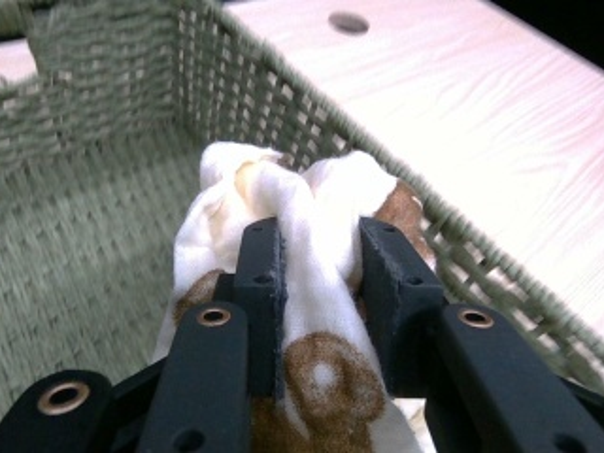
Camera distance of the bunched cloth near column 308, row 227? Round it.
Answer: 4 in
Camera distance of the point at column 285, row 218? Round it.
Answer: 4 in
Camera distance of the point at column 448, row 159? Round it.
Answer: 15 in
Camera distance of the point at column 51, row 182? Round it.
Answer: 11 in
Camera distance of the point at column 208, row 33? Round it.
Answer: 9 in
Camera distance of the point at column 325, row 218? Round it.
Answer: 4 in
